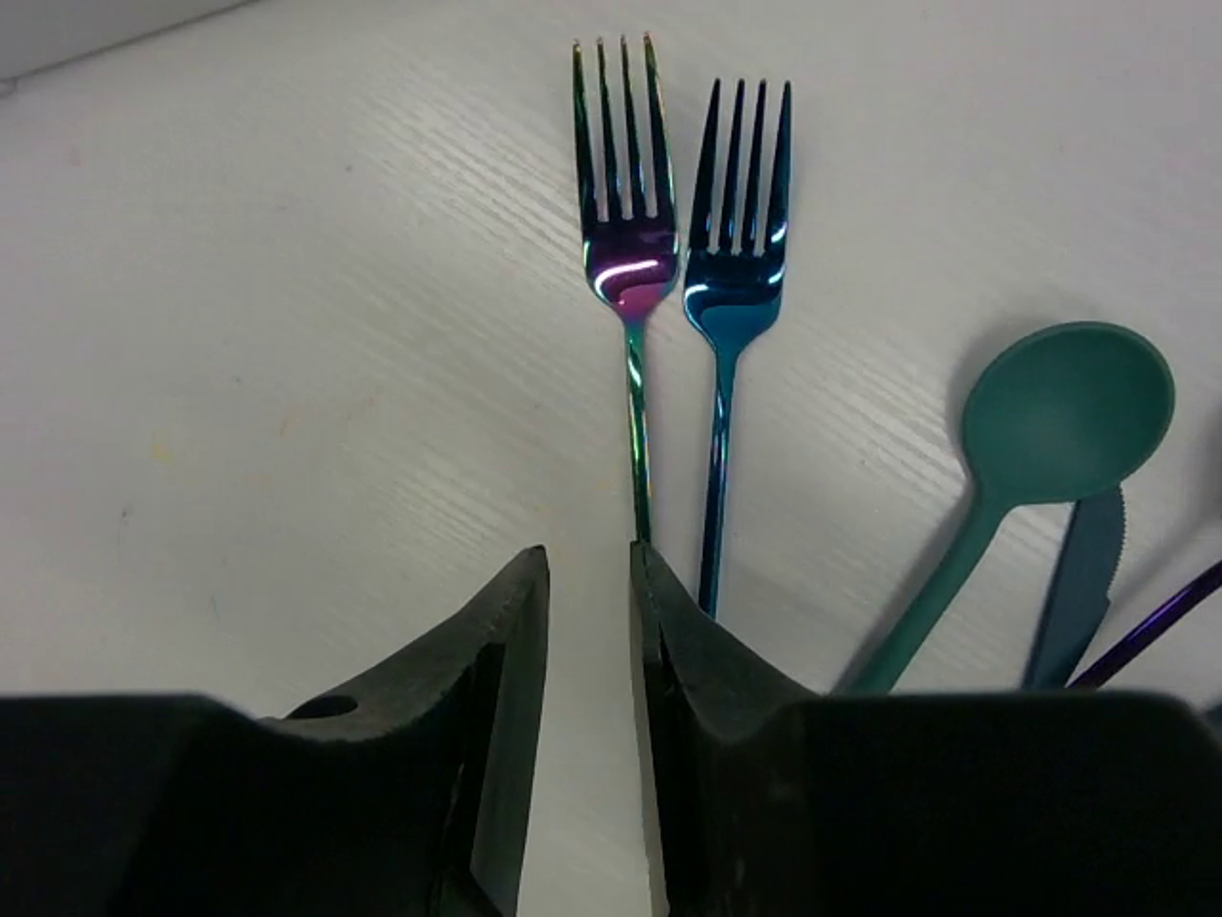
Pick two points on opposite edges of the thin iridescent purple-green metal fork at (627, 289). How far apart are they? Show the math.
True size: about 2.0 cm
Edge pixels: (594, 293), (673, 285)
Size in the image = sqrt((673 - 594)^2 + (293 - 285)^2) = 79 px
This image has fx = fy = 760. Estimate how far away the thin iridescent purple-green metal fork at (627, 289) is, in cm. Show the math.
Depth = focal length * true size / size in the image = 760 * 2.0 / 79 = 19.2 cm
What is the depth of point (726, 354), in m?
0.184
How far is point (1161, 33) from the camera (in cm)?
16.9
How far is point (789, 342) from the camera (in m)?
0.185
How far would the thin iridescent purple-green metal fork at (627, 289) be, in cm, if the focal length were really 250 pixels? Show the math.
Depth = focal length * true size / size in the image = 250 * 2.0 / 79 = 6.3 cm
